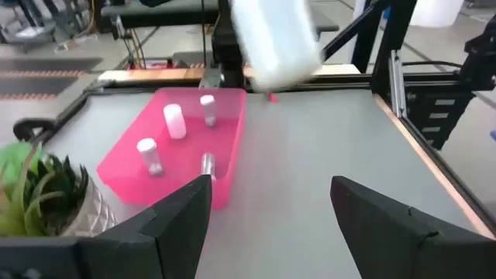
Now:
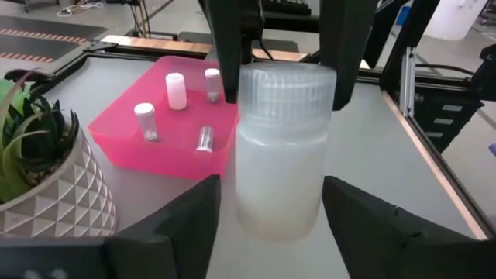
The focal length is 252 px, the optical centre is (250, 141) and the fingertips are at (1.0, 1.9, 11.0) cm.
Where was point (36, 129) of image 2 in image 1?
[52, 189]
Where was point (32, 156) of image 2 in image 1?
[50, 210]
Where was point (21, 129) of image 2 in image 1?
[38, 190]
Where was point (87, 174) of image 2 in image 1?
[100, 220]
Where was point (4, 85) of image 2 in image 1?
[19, 150]
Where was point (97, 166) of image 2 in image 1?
[108, 209]
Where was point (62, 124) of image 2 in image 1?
[73, 177]
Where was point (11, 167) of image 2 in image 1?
[32, 227]
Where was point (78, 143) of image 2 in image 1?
[89, 193]
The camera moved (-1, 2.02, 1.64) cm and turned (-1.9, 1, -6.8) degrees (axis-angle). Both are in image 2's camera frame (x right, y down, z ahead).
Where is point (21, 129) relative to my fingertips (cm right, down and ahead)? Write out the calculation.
In image 1: (38, 190)
Lens distortion: small
Corrected for the turn = (38, 190) rotated by (1.9, -1, 6.8) degrees = (27, 156)
Shift in y = 156 - 129 = 27 px
Pixels from centre = 156 - 141 = 15 px
Depth = (focal length × move down - pixels from centre × move ahead) / shift = (252 × 2.02 - 15 × 1.64) / 27 = (509.04 - 24.6) / 27 = 484.44 / 27 = 17.9 cm
Right of the camera ≈ -16.5 cm
Down from the camera ≈ -0.9 cm
From the fingertips = (right, down, depth) - fingertips = (-16.5, -0.9, 17.9) - (1.0, 1.9, 11.0) = (-17.5, -2.8, 6.9) cm
Between the fingers? no
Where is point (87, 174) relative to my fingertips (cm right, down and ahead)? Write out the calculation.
In image 1: (100, 220)
Lens distortion: small
Corrected for the turn = (100, 220) rotated by (1.9, -1, 6.8) degrees = (87, 193)
Shift in y = 193 - 174 = 19 px
Pixels from centre = 193 - 141 = 52 px
Depth = (focal length × move down - pixels from centre × move ahead) / shift = (252 × 2.02 - 52 × 1.64) / 19 = (509.04 - 85.28) / 19 = 423.76 / 19 = 22.3 cm
Right of the camera ≈ -14.6 cm
Down from the camera ≈ 3.0 cm
From the fingertips = (right, down, depth) - fingertips = (-14.6, 3.0, 22.3) - (1.0, 1.9, 11.0) = (-15.6, 1.1, 11.3) cm
Between the fingers? no
